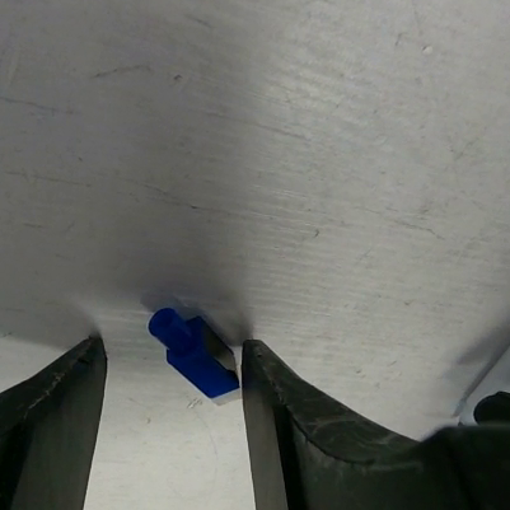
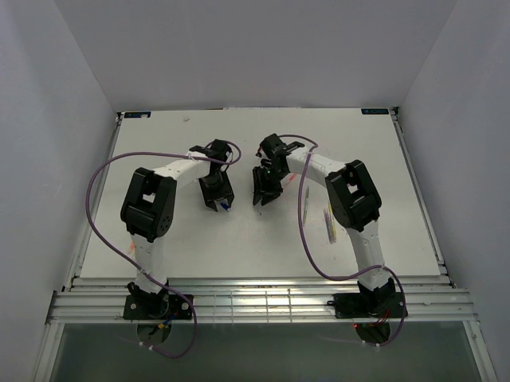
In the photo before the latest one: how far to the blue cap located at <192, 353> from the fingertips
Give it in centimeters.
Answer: 1.5 centimeters
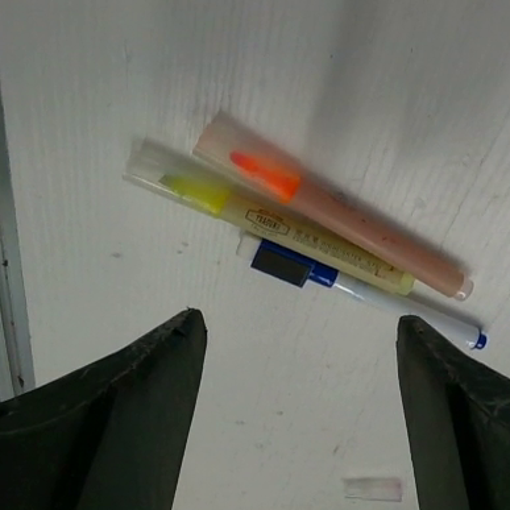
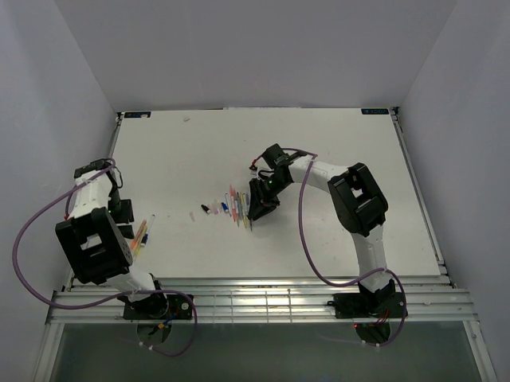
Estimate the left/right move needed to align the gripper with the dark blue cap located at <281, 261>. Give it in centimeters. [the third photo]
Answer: Left by 0.7 centimeters
